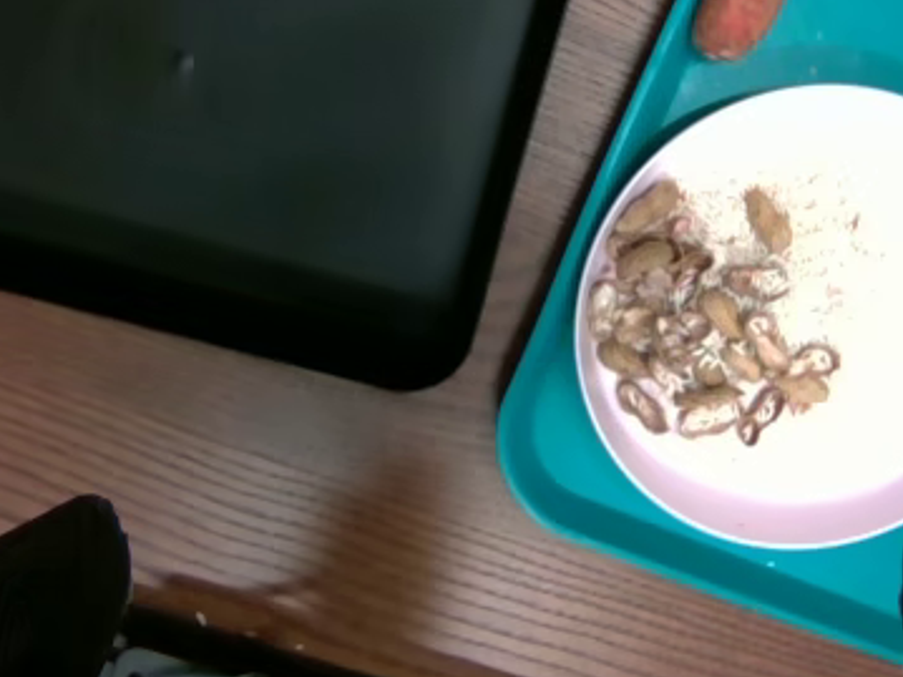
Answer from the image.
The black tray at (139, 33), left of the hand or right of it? It's left for the black tray at (139, 33).
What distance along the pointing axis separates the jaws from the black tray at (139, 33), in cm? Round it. Close to 24 cm.
